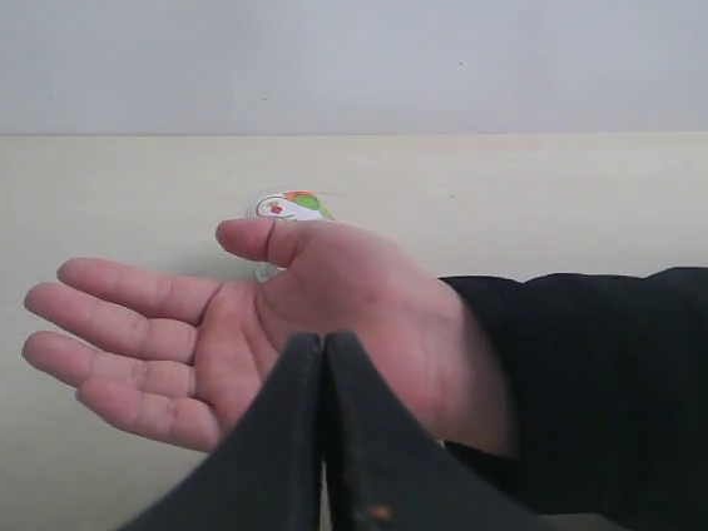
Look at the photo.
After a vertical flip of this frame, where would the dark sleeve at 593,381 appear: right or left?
right
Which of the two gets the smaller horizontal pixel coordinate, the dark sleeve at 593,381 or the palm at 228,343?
the palm
